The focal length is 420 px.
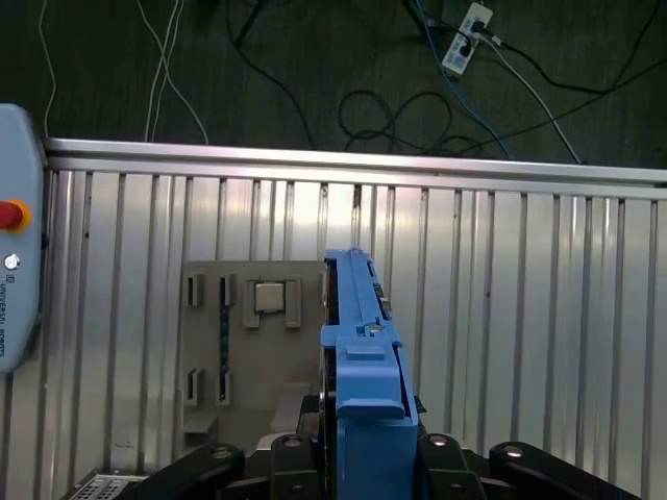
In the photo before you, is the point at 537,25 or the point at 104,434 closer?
the point at 104,434

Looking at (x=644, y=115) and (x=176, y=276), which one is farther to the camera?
(x=644, y=115)

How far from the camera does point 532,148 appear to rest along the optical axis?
53.53 inches

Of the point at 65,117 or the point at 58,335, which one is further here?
the point at 65,117

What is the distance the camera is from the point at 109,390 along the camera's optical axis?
48.7cm

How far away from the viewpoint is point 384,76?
135.1 centimetres

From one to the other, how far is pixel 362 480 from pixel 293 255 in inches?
15.32

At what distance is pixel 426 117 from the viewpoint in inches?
53.24

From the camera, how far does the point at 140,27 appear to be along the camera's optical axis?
4.445 feet

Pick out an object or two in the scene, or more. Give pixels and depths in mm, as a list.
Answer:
- small silver chip (269, 297): 470 mm
- pendant (16, 261): 447 mm
- disk (360, 355): 116 mm

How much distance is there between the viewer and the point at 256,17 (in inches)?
53.13

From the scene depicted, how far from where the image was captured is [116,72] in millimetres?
1354

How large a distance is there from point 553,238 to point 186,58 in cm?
129.5

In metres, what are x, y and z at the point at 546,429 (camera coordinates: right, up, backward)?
(0.257, -0.209, -0.489)

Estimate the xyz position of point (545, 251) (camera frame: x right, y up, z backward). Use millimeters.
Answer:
(258, 4, -494)

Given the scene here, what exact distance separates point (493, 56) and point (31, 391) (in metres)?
1.490

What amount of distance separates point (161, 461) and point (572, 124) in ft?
4.923

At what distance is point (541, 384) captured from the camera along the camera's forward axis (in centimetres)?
48.9
